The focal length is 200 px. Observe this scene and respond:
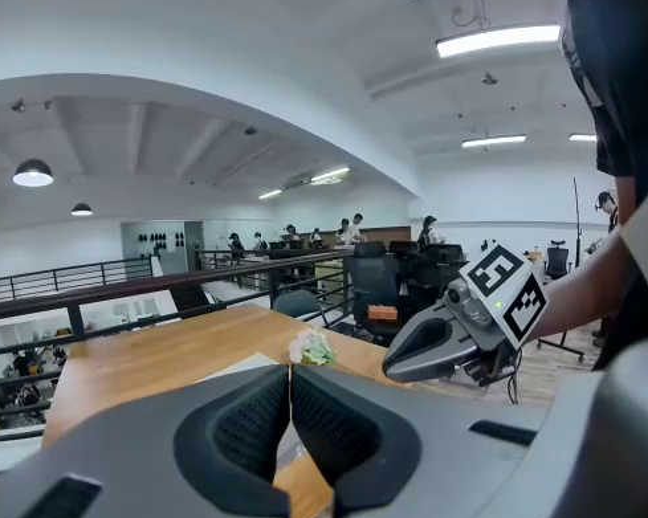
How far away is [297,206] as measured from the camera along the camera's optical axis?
21.828 feet

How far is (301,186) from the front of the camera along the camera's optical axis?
248.97 inches

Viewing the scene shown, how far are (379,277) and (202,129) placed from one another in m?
4.79

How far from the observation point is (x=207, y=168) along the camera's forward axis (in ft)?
17.78

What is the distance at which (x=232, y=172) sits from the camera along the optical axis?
574.3 centimetres

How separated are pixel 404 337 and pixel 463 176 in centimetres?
596.5

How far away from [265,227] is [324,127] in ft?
15.36

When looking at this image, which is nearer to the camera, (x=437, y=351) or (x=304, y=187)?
(x=437, y=351)

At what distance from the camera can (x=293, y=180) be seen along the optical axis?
243.51 inches

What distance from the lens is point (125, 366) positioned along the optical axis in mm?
427

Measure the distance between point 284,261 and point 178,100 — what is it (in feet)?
4.86

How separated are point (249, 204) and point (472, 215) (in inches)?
276.91

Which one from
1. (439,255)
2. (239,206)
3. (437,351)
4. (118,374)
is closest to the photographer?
(437,351)

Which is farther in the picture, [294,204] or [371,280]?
[294,204]

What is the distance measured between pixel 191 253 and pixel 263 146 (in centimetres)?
415.0

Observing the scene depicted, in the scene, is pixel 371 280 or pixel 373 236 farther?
pixel 373 236

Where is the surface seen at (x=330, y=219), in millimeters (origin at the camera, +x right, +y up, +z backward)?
(221, 1257, -6314)

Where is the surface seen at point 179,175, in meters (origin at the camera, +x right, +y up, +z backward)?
(-4.575, 2.813, -5.232)

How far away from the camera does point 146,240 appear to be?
497.9cm

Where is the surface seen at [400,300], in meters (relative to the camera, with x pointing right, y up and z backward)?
(0.914, -0.475, -2.311)

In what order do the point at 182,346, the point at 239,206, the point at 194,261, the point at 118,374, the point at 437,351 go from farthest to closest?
1. the point at 239,206
2. the point at 194,261
3. the point at 182,346
4. the point at 118,374
5. the point at 437,351

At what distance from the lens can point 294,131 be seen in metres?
1.74

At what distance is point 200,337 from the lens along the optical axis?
718mm
